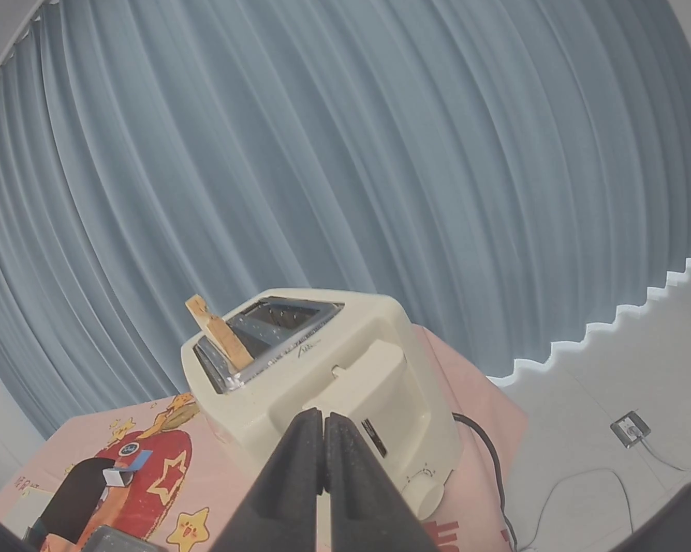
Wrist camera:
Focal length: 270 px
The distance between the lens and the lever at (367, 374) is eleven centimetres.
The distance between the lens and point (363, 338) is thirteen centimetres.
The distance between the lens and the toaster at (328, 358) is twelve centimetres.
